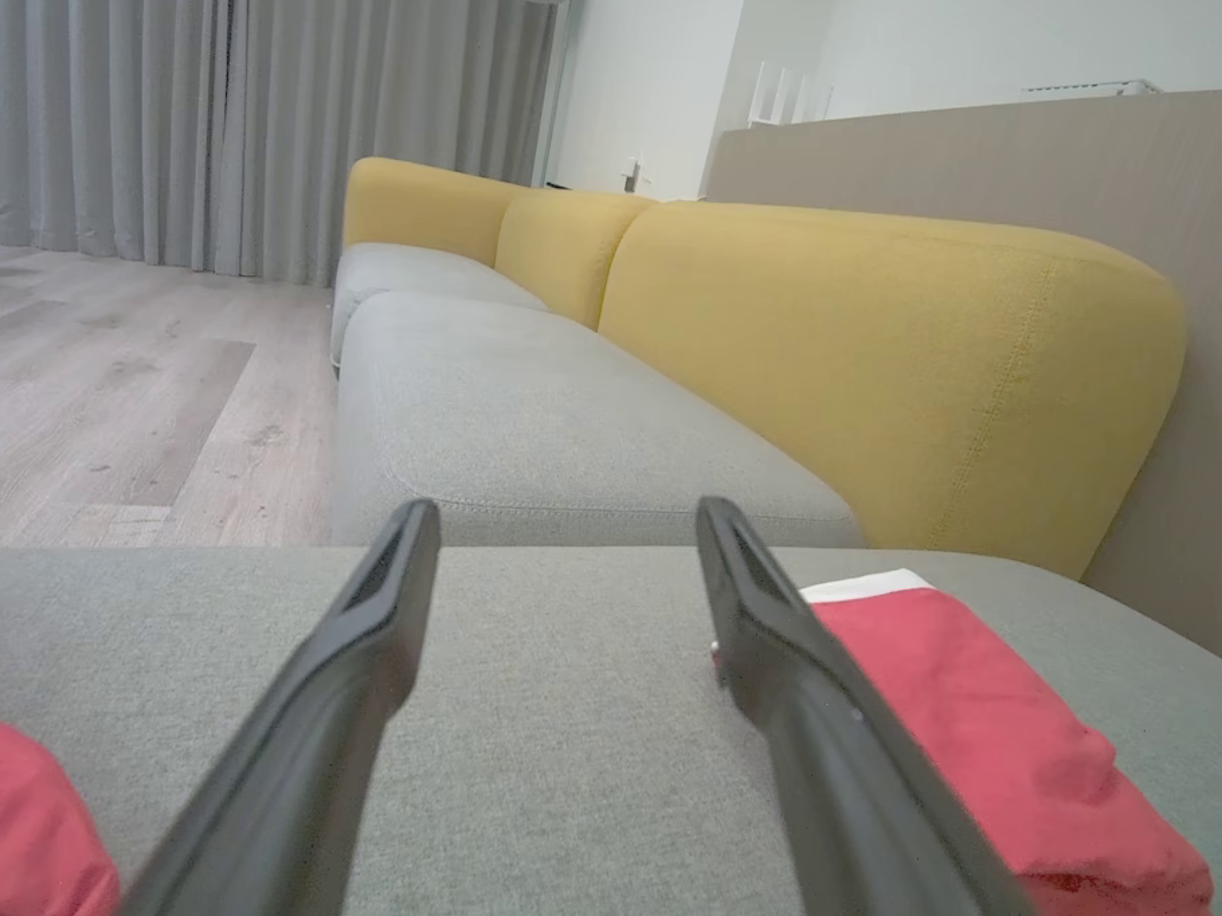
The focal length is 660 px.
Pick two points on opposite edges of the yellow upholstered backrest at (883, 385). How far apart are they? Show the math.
Actual span ≈ 41.7 cm
Endpoints: (862, 528), (909, 217)
Span in pixels = √((909 - 862)² + (528 - 217)²) = 315 px
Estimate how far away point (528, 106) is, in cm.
332.2
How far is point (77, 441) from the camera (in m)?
1.257
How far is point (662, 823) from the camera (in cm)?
23.6
